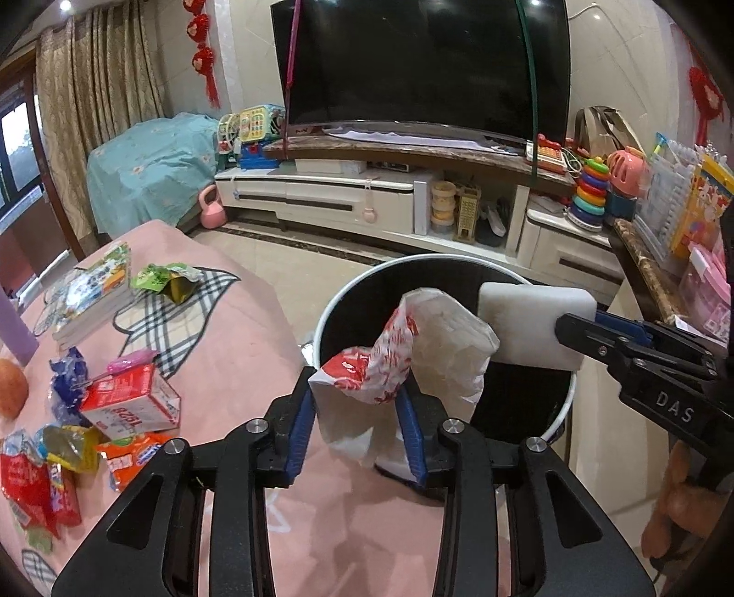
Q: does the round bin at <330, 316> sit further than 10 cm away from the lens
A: yes
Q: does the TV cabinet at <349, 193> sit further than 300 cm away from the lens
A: no
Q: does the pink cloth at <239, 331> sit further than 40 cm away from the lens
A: no
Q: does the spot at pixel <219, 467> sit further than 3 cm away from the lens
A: yes
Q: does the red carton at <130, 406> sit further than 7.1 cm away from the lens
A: yes
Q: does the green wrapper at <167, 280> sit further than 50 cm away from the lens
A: no
